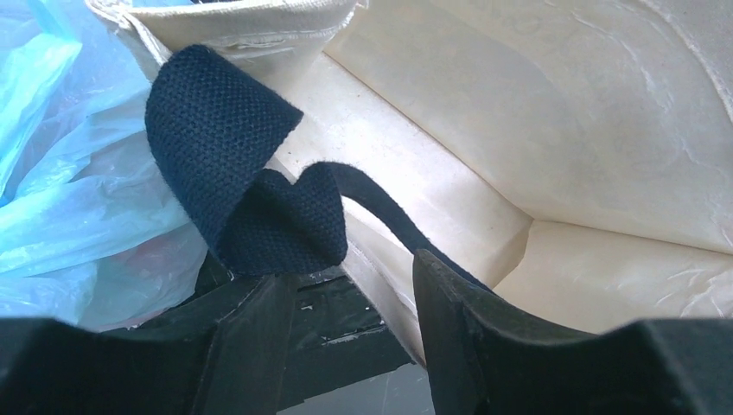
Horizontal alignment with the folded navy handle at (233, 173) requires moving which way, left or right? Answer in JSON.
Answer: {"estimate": "left"}
